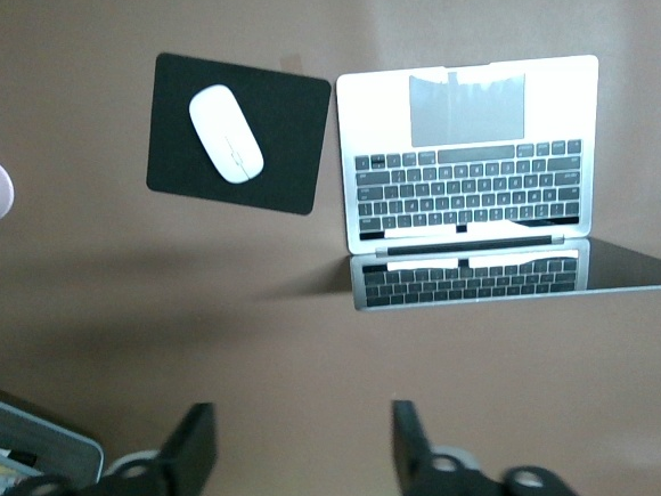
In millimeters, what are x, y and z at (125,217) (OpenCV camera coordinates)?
(-254, -38, 548)

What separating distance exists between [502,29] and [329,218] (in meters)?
0.294

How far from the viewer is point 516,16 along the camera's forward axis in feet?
1.649

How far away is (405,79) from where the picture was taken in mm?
512

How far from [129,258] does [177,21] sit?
289 millimetres

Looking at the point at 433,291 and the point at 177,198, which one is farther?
the point at 177,198

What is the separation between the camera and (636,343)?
576 mm

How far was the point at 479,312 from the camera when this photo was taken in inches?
22.43

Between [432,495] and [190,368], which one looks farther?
[190,368]

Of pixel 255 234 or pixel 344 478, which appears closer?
pixel 255 234

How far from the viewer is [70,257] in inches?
21.98

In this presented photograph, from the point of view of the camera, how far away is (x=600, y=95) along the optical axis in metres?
0.518

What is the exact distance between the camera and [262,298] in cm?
56.7

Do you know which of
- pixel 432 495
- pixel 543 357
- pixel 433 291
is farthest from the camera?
pixel 543 357

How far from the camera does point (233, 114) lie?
0.507 meters

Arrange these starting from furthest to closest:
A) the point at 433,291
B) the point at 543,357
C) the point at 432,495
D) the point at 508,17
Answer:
1. the point at 543,357
2. the point at 508,17
3. the point at 433,291
4. the point at 432,495

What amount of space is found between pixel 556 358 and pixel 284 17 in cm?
54.7

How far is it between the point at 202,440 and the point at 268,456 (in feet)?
1.714

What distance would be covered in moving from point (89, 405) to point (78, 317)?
127 mm

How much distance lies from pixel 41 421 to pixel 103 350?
0.124 metres

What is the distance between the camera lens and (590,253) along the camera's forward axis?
1.577ft

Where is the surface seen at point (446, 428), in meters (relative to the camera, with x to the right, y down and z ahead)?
(0.159, 0.248, 0.601)

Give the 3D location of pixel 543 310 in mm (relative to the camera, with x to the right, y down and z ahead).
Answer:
(276, 82, 569)
